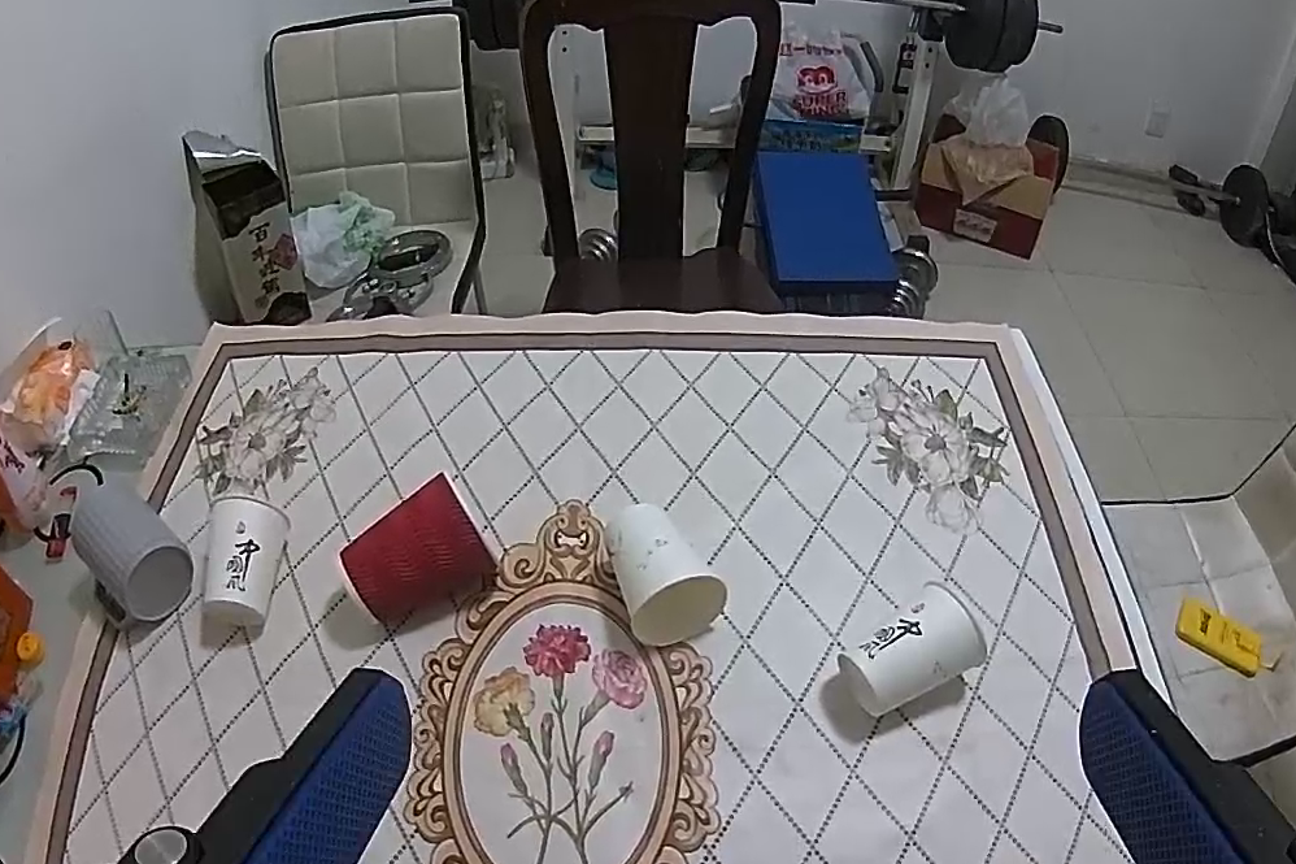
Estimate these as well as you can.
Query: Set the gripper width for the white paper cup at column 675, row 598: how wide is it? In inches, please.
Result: I'd say 2.3in.
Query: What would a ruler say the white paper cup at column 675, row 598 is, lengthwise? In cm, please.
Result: Best guess, 10.2cm.
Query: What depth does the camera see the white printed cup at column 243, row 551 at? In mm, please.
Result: About 522mm.
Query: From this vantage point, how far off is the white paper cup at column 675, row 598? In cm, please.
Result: Somewhere near 53.9cm.
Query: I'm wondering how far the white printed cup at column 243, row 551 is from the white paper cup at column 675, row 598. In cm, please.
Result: Around 33.8cm.
